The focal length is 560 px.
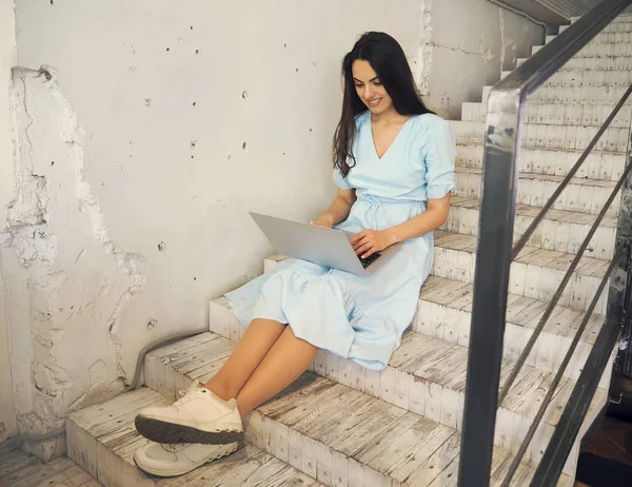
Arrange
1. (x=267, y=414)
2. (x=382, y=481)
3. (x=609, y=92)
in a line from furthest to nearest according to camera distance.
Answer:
(x=609, y=92), (x=267, y=414), (x=382, y=481)

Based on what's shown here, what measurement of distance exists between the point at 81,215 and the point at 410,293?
1.01 metres

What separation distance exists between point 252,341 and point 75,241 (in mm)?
606

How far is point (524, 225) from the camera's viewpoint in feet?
6.82

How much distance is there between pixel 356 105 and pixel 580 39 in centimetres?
101

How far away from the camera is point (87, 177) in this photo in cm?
164

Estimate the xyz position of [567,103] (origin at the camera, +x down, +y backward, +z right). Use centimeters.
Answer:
(-72, -291, 129)

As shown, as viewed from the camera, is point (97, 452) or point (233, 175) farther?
point (233, 175)

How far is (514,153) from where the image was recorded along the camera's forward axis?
0.80 m

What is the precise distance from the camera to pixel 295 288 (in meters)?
1.62

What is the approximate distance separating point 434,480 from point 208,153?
126 centimetres

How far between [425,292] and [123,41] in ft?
4.00

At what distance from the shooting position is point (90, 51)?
159cm

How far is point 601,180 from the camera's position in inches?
89.4

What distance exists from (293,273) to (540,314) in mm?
760

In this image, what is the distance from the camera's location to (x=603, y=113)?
2670 millimetres

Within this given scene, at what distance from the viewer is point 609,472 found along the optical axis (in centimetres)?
158

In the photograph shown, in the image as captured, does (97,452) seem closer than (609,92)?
Yes

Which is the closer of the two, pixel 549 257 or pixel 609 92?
pixel 549 257

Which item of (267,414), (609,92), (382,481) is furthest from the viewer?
(609,92)

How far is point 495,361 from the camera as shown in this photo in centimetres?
86

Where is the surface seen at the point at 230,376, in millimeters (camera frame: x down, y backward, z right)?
(356, -1508, -229)

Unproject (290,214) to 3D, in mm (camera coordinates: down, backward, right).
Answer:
(-119, -2320, -106)
